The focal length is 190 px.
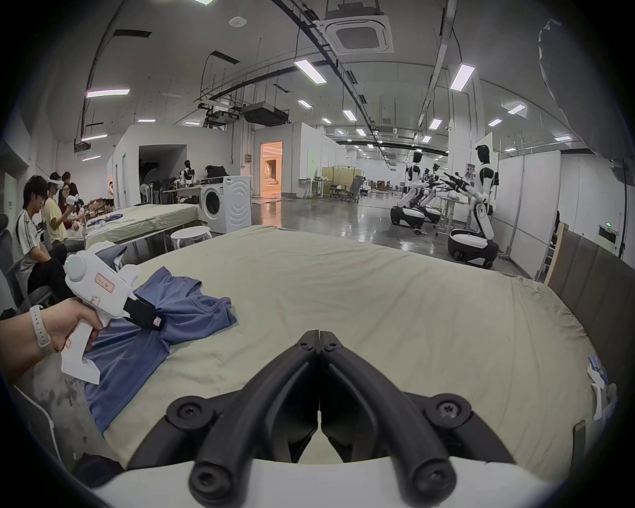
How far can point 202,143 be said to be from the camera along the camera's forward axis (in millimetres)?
5430

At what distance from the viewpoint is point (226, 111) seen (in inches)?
203.34

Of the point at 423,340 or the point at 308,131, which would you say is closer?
the point at 423,340

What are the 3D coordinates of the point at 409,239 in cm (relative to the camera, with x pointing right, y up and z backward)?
(154.2, 25.1, -290.6)

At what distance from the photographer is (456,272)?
27.12 inches

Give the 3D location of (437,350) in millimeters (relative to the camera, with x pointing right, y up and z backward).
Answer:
(261, -208, -321)

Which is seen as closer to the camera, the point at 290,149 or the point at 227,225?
the point at 227,225

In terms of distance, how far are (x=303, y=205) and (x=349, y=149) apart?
11.535 ft

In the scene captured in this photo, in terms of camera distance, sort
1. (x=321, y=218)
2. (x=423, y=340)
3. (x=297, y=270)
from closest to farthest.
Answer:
(x=423, y=340)
(x=297, y=270)
(x=321, y=218)

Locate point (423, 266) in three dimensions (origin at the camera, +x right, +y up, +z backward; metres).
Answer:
(0.465, -0.053, -0.739)

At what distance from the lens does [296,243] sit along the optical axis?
3.041ft

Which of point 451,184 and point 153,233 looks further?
point 451,184

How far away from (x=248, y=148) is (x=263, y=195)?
7.333 feet

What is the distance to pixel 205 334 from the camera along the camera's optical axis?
0.34 m

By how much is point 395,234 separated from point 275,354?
3.18 meters

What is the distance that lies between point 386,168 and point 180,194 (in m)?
6.87

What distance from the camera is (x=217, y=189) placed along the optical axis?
2.33 m

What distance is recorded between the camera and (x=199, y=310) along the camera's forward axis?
1.181 ft

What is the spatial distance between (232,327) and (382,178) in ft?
24.95

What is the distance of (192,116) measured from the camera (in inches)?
190.66

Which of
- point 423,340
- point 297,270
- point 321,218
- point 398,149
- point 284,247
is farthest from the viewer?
point 398,149

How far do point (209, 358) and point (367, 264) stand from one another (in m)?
0.63

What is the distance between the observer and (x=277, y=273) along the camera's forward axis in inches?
24.69
